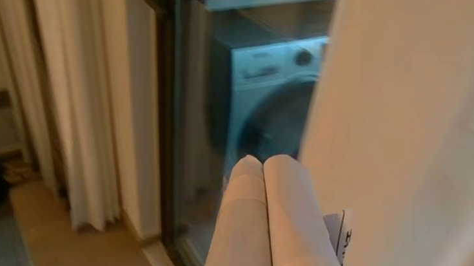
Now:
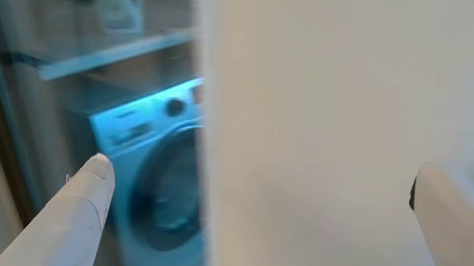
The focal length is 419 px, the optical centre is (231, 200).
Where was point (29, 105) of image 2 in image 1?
[193, 34]
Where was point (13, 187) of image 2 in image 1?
[163, 93]
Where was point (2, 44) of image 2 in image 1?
out of view
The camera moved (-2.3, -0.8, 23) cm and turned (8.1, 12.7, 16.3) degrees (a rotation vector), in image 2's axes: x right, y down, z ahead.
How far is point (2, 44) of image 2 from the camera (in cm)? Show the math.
Match in image 1: out of view, so can't triangulate
Depth by eye ≈ 79.8 cm
